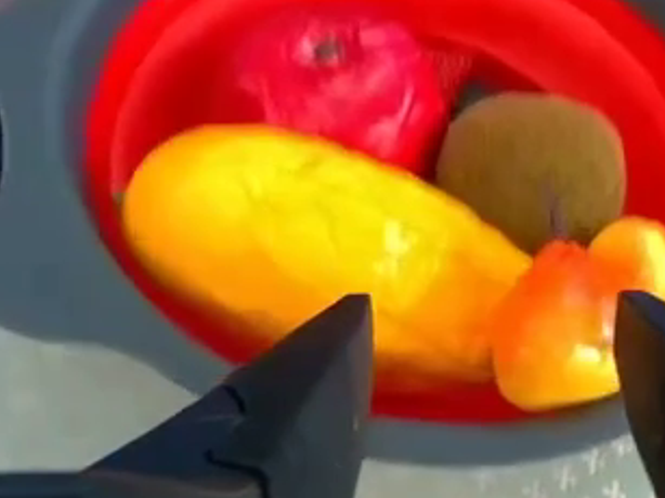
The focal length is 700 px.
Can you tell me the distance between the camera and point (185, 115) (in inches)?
8.24

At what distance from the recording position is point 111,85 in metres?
0.195

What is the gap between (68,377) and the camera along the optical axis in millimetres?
225

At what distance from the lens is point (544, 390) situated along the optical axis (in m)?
0.140

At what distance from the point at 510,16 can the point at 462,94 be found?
33 mm

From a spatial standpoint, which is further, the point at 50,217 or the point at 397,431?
the point at 50,217

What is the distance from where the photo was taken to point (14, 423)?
0.717 feet

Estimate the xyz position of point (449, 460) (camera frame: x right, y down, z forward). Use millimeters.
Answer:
(22, 40, 134)

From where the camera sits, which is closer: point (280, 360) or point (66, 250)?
point (280, 360)

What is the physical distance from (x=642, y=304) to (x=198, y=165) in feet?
0.319

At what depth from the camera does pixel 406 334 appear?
0.149 metres

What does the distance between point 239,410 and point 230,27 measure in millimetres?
178

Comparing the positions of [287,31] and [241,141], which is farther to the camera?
[287,31]

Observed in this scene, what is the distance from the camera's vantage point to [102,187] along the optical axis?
174 mm

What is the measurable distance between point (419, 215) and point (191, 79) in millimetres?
93

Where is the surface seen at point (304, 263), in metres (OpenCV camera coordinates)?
(-0.005, 0.003, 0.148)

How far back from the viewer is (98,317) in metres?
0.145
